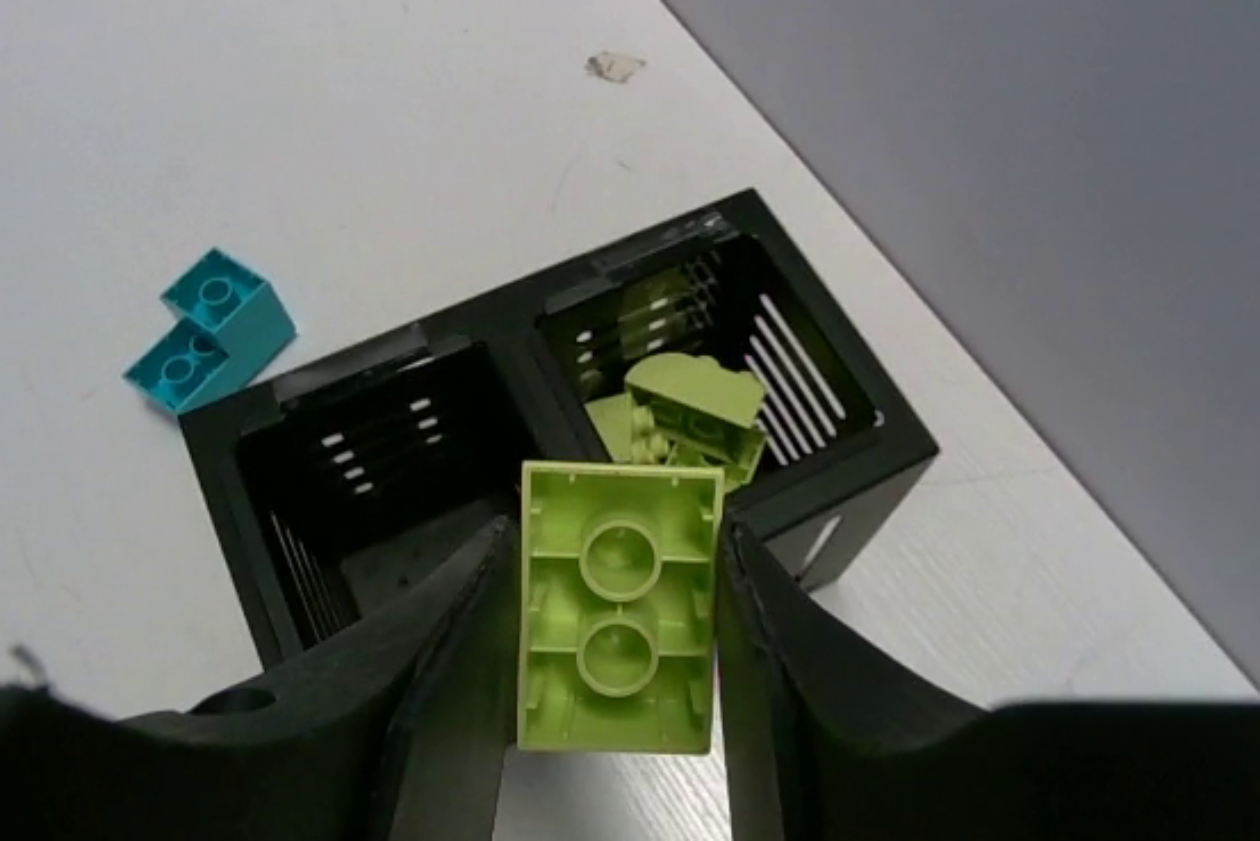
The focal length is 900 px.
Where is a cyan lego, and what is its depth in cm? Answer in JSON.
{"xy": [235, 324], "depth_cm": 36.8}
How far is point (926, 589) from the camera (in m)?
0.372
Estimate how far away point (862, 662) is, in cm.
8.8
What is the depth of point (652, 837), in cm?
32.7
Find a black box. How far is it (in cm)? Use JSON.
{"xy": [356, 463], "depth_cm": 29.0}
